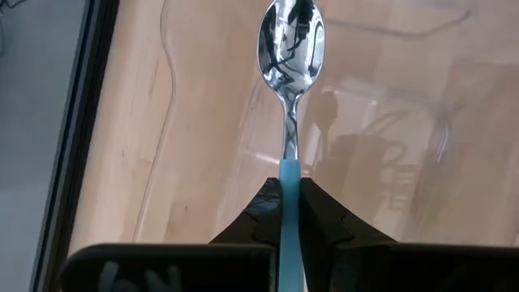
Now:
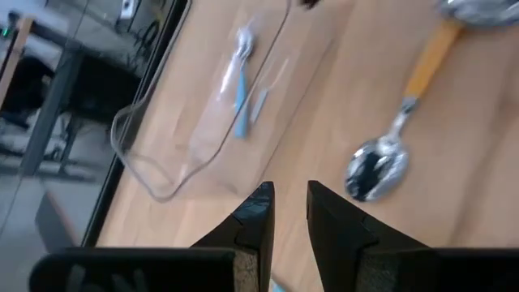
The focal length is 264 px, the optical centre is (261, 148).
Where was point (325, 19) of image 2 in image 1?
[499, 77]
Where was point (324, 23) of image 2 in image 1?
[498, 86]
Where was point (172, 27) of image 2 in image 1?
[105, 27]
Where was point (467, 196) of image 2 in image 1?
out of view
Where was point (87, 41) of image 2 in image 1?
out of view
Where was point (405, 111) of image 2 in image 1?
out of view
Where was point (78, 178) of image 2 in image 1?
out of view
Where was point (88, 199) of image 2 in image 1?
out of view
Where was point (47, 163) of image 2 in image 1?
out of view
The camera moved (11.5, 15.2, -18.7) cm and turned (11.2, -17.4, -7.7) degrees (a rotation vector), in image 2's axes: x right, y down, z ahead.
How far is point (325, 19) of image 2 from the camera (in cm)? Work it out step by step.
Same point in image 1: (499, 77)
Lens distortion: small
With the camera's turn undone = (499, 77) rotated by (-11.2, 17.4, 7.7) degrees = (704, 163)
Parallax in x = 704 - 325 = 379 px
Pixels from centre = 704 - 261 = 443 px
Depth = (focal length * move right - pixels from centre * move ahead) / parallax = (264 * 11.5 - 443 * (-18.7)) / 379 = (3036 - (-8284.1)) / 379 = 11320.1 / 379 = 29.9 cm
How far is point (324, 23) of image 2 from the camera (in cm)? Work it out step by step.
Same point in image 1: (498, 86)
Lens distortion: small
With the camera's turn undone = (498, 86) rotated by (-11.2, 17.4, 7.7) degrees = (703, 176)
Parallax in x = 703 - 324 = 379 px
Pixels from centre = 703 - 261 = 442 px
Depth = (focal length * move right - pixels from centre * move ahead) / parallax = (264 * 11.5 - 442 * (-18.7)) / 379 = (3036 - (-8265.4)) / 379 = 11301.4 / 379 = 29.8 cm
